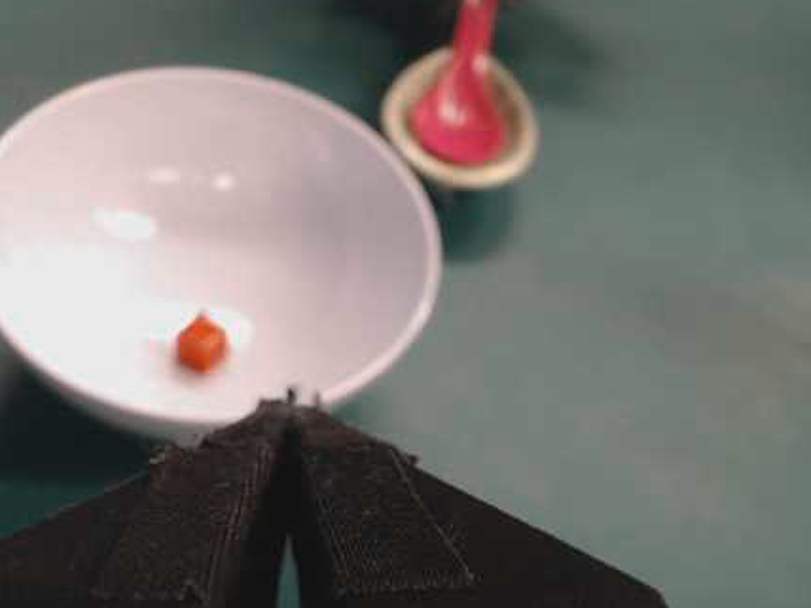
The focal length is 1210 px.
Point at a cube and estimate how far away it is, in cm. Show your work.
Pixel: (201, 345)
Endpoints: (182, 367), (222, 327)
Span in the image = sqrt((222 - 182)**2 + (367 - 327)**2) = 57 px
Physical span ~ 1.4 cm
Distance = focal length * physical span / span in the image = 1210 * 1.4 / 57 = 29.7 cm
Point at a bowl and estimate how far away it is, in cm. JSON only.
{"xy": [38, 197], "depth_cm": 30.0}
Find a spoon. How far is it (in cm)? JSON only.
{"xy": [463, 91], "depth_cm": 36.2}
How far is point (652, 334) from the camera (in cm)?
34.0
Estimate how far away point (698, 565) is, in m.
0.29
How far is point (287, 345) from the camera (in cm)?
30.7
